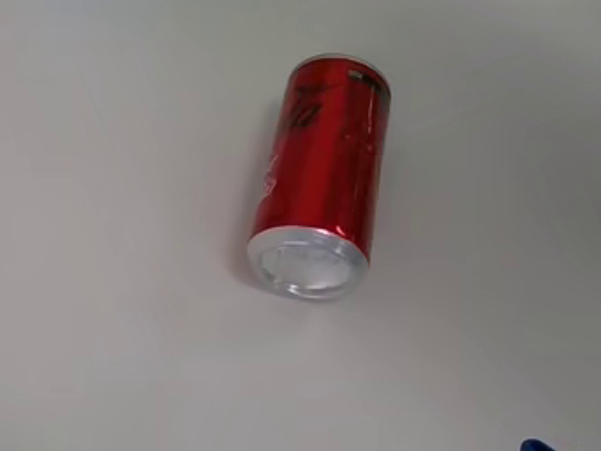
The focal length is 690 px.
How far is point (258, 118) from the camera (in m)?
0.36
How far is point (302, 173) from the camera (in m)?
0.28
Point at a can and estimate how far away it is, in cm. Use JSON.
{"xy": [314, 219], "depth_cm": 27.2}
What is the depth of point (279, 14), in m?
0.40
